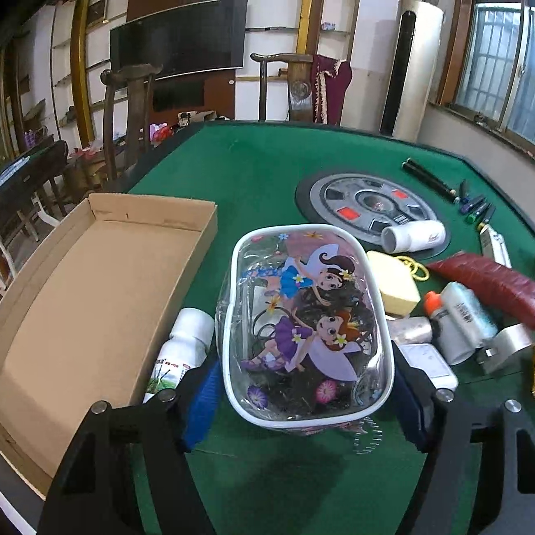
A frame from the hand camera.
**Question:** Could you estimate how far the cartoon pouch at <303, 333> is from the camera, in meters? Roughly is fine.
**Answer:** It's roughly 0.10 m from the lens.

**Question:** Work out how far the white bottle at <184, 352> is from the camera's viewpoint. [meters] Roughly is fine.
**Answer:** 0.14 m from the camera.

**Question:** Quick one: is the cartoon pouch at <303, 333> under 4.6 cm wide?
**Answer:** no

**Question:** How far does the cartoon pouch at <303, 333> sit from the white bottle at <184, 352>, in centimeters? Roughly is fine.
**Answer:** About 9 cm, straight-line.

